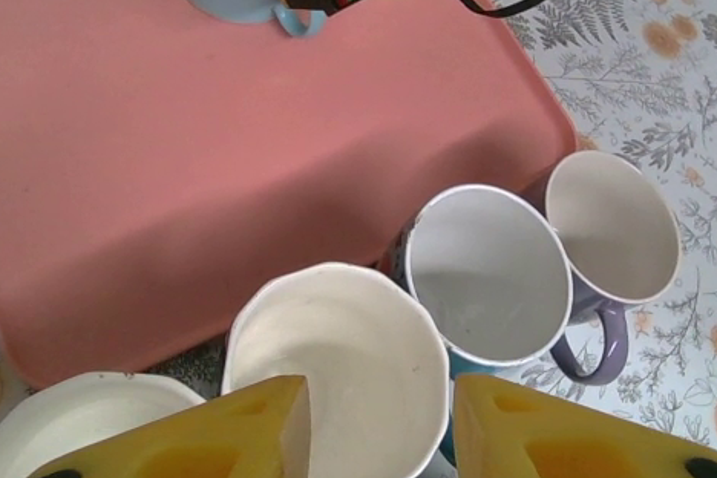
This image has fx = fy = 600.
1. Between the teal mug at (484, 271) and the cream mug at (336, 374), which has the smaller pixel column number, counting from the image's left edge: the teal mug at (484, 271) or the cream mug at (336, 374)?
the cream mug
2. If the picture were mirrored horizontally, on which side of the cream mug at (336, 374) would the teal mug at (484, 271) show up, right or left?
left
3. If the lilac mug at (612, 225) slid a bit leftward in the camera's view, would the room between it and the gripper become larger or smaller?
smaller
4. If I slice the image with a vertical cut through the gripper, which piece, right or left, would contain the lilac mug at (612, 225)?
right
